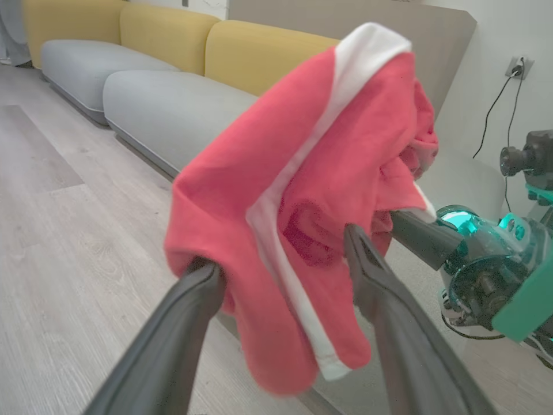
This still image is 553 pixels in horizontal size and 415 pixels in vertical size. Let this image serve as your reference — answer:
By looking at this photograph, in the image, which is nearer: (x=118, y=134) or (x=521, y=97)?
(x=521, y=97)

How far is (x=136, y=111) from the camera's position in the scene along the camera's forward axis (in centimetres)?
127.5

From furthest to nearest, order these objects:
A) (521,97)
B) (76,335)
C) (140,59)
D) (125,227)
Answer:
1. (140,59)
2. (521,97)
3. (125,227)
4. (76,335)

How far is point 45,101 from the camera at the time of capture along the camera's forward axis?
74.77 inches

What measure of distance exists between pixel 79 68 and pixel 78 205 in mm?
1010

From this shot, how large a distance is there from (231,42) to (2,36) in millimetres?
2372

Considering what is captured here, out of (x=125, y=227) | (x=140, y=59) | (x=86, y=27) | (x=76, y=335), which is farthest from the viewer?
(x=86, y=27)

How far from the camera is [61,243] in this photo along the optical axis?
0.886m

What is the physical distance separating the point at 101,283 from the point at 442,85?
1.521 metres

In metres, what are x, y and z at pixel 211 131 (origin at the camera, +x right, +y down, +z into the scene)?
(-0.224, -0.262, 0.980)

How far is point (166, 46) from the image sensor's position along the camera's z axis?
76.34 inches

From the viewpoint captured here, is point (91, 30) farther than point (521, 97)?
Yes

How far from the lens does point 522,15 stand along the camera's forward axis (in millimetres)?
1053

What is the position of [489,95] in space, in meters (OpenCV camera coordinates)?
(0.996, -0.526, 1.220)

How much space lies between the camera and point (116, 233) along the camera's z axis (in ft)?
3.142

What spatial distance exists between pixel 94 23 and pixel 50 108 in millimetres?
886

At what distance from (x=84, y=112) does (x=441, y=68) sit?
2039mm

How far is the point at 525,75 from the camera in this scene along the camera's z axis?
1109 mm

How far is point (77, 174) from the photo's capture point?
47.94 inches

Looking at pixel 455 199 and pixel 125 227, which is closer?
pixel 455 199

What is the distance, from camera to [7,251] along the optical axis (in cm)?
82.8

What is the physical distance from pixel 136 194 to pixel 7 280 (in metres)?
0.494

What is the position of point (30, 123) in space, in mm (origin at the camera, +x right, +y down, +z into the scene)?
(-1340, -457, 1561)
